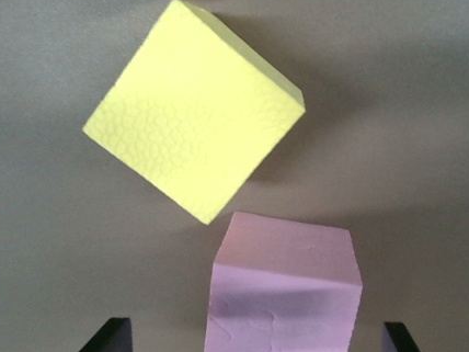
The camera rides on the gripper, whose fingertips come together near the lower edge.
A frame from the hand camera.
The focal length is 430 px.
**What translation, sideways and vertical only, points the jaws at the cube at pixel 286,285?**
right: 11 mm and up: 18 mm

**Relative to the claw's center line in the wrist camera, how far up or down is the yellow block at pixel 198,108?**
up: 90 mm

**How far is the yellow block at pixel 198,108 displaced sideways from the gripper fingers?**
left: 20 mm

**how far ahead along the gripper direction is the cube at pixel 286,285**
15 mm

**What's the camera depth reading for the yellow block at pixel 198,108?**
152 mm

